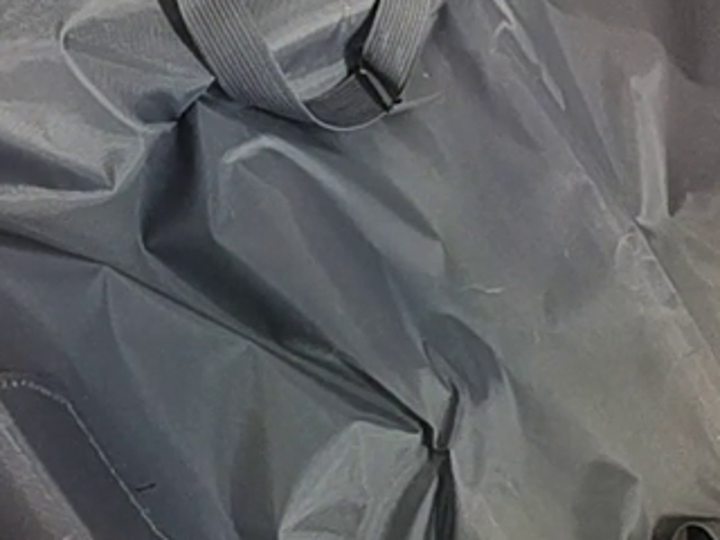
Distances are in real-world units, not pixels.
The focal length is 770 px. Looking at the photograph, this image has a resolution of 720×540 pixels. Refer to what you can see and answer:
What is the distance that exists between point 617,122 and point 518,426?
17.6 centimetres

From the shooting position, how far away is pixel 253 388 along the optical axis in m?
0.252

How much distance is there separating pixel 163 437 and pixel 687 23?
331 millimetres

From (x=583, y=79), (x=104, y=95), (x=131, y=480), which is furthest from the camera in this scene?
(x=583, y=79)

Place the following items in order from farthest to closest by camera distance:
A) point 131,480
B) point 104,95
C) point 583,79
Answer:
point 583,79
point 104,95
point 131,480

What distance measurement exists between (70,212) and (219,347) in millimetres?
72

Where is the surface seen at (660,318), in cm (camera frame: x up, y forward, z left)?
(-2.2, 34.2, -14.3)

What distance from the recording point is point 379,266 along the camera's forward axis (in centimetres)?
29.7

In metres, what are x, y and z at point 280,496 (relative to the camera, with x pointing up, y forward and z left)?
(-0.074, 0.241, 0.026)

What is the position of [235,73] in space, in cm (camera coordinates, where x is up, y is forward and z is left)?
(7.0, 26.2, 4.4)

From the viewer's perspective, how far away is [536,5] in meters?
0.382

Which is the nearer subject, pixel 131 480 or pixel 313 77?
pixel 131 480

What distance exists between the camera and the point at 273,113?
28.0 centimetres

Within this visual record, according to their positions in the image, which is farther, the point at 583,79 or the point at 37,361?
the point at 583,79

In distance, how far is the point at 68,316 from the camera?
0.755 ft

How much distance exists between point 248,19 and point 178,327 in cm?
11.0

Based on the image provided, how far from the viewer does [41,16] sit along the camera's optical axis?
0.227m

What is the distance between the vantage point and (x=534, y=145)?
342mm

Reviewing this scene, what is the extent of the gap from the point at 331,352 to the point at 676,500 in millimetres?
193

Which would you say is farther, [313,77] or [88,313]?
[313,77]

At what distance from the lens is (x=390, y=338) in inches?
11.01

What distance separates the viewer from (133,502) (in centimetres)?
19.8

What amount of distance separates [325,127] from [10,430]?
17.9cm
